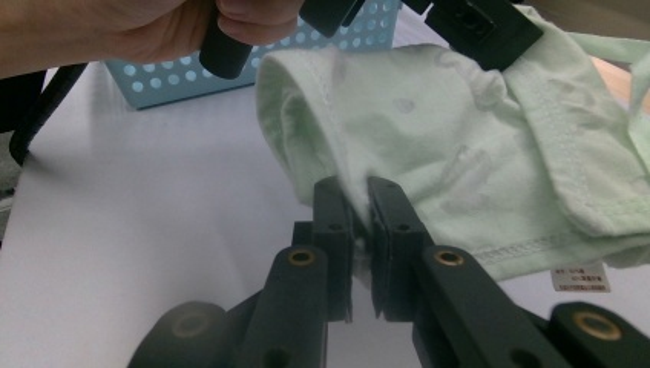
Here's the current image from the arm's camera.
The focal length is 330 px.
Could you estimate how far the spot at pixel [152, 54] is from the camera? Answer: 16.3 cm
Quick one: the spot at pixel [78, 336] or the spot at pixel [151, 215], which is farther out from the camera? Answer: the spot at pixel [151, 215]
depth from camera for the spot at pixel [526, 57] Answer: 11.1 cm
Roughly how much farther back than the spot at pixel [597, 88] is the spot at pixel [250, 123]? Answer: 18.7 cm
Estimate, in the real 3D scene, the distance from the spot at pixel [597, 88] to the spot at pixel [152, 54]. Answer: 18.2 cm
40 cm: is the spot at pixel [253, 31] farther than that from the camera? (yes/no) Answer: no
